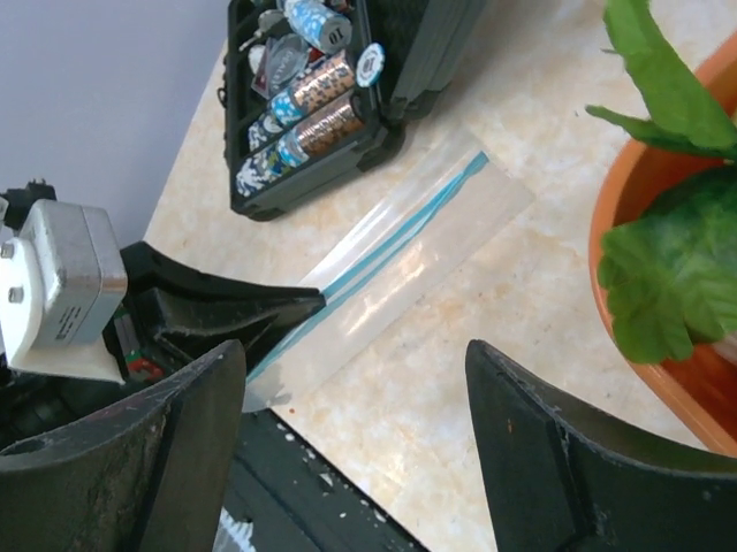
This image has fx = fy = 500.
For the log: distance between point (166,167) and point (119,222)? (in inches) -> 5
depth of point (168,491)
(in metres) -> 0.09
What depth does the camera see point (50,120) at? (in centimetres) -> 69
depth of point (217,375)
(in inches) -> 5
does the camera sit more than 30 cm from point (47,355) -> No
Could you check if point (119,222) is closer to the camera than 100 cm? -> Yes
